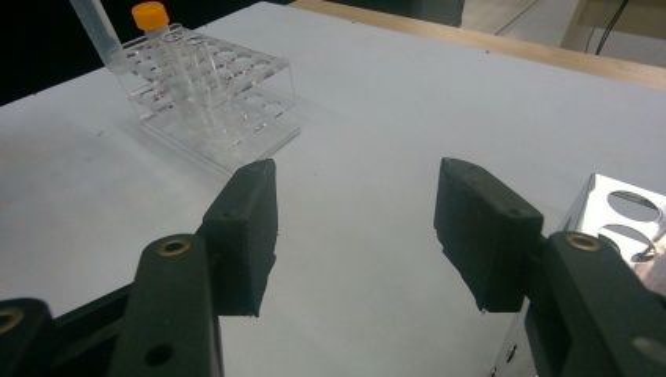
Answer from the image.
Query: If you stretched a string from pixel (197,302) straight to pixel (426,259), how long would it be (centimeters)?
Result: About 18.3 cm.
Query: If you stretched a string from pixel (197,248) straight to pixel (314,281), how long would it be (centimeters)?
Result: About 15.1 cm.
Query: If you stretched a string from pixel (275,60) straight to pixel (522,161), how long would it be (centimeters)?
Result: About 21.5 cm.
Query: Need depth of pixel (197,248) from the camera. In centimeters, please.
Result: About 7.0 cm.
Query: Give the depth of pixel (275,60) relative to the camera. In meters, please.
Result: About 0.275 m.
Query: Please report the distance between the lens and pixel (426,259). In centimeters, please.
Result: About 21.8 cm.
